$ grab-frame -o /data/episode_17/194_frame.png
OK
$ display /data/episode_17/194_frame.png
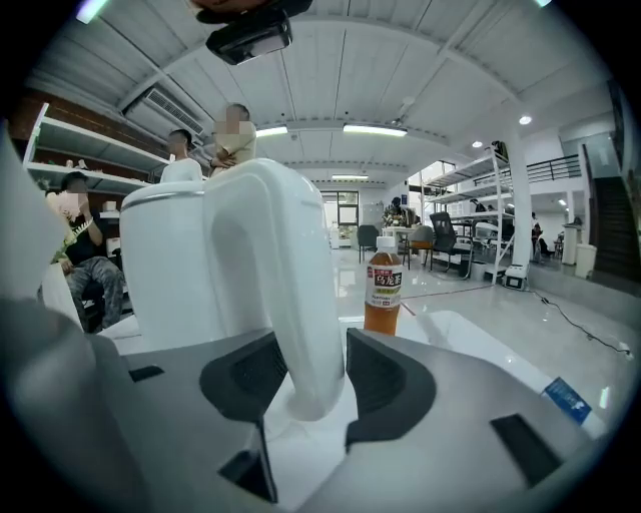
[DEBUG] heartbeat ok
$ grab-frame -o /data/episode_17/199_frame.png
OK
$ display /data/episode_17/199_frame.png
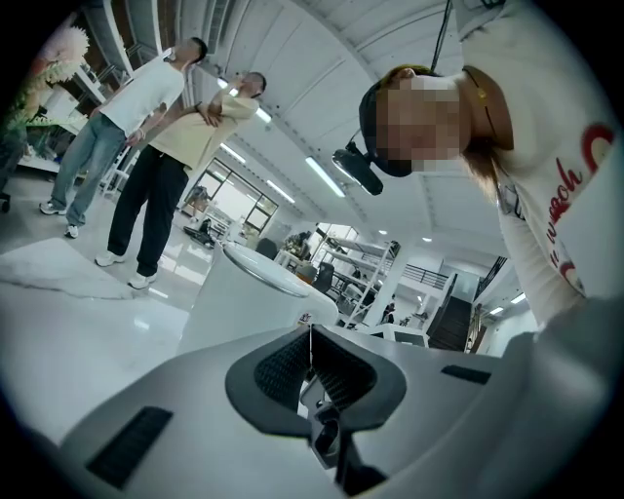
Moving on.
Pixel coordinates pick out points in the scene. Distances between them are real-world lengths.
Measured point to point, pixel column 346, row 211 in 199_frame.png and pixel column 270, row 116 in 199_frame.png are 3.50 m apart.
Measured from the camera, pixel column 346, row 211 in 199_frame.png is 4.75 m away.
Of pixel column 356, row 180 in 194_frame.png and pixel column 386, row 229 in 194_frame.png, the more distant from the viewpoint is pixel column 356, row 180 in 194_frame.png.
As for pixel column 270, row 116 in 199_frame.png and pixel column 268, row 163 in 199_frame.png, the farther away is pixel column 268, row 163 in 199_frame.png.
